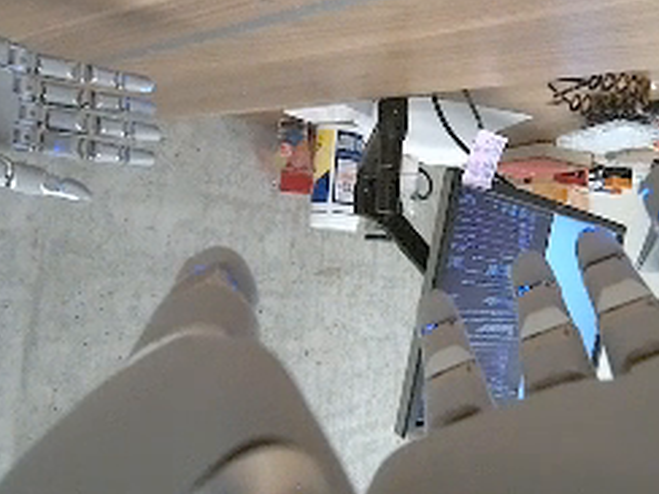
What's the camera depth reading for point (657, 109)?
=> Around 85.5 cm.
What's the camera depth reading for point (409, 247)?
=> Around 109.9 cm.
What's the camera depth reading for point (338, 136)?
=> Around 126.6 cm.
What's the camera depth reading for point (171, 117)?
=> Around 117.6 cm.
What's the camera depth reading for point (398, 176)?
=> Around 103.0 cm.
What's the camera depth reading for point (338, 387)?
=> Around 164.9 cm.
How far into the scene is point (112, 141), counting from the camera?
=> Around 63.9 cm.
